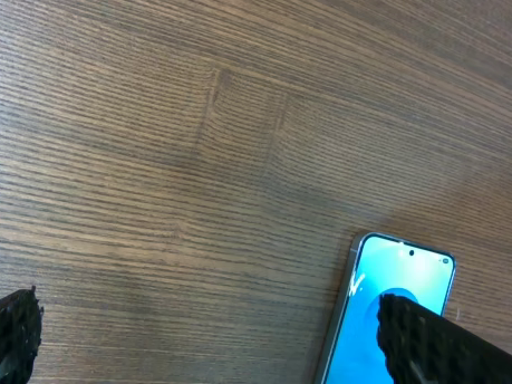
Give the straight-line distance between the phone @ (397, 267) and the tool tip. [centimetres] 14.6 cm.
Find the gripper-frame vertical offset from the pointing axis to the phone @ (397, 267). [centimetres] Down 5.7 cm.
